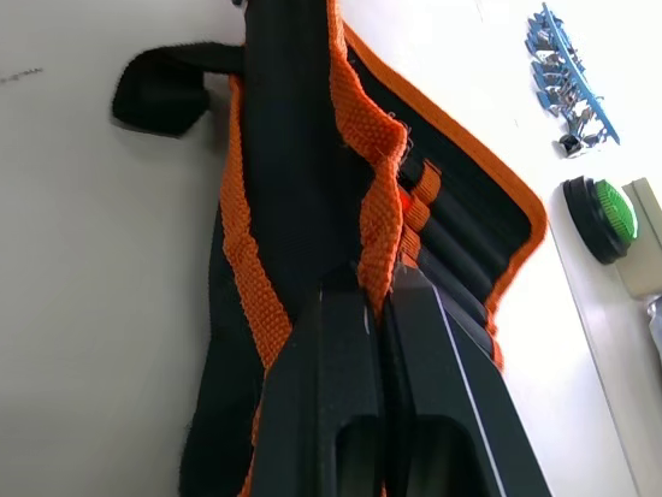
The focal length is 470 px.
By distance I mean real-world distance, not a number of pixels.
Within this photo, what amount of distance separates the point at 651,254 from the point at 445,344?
0.458m

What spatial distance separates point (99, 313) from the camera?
0.311 feet

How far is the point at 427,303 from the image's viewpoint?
0.074 metres

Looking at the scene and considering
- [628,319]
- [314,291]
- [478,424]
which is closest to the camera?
[478,424]

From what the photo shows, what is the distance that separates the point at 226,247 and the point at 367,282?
4.8 cm

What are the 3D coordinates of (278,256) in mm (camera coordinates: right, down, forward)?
(-12, 2, 111)

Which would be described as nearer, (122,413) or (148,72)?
(122,413)

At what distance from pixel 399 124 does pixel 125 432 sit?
8.2 cm

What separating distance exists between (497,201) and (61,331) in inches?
7.09

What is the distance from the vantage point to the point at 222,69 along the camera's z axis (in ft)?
0.446

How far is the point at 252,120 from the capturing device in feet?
0.433

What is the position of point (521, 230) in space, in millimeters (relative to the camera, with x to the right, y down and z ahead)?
(87, -8, 216)

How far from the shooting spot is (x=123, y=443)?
0.287ft

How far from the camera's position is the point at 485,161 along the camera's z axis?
21.0cm

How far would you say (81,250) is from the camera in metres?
0.098

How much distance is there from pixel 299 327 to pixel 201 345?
0.043 metres

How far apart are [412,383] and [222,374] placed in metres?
0.054

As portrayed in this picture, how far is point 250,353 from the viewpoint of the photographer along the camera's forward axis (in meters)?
0.104

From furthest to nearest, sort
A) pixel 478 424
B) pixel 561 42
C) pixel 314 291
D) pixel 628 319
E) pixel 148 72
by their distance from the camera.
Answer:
pixel 561 42 > pixel 628 319 > pixel 148 72 > pixel 314 291 > pixel 478 424

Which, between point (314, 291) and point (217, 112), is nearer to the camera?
point (314, 291)

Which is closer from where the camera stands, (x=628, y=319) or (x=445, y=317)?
(x=445, y=317)

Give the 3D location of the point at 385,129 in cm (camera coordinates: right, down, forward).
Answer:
(1.2, -2.6, 10.1)

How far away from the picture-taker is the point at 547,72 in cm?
54.0
